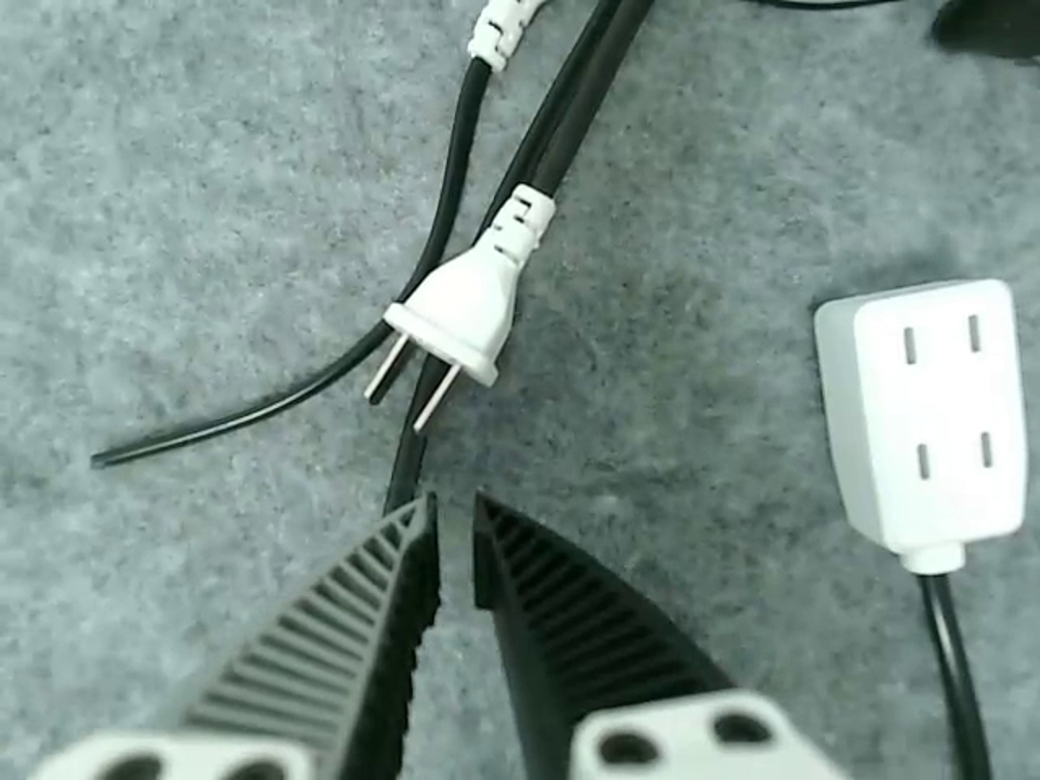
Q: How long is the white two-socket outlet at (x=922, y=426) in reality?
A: 0.042 m
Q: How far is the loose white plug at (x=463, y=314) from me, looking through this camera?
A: 0.121 m
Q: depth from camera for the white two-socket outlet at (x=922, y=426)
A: 0.118 m
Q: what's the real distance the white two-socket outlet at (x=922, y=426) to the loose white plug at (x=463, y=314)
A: 0.075 m
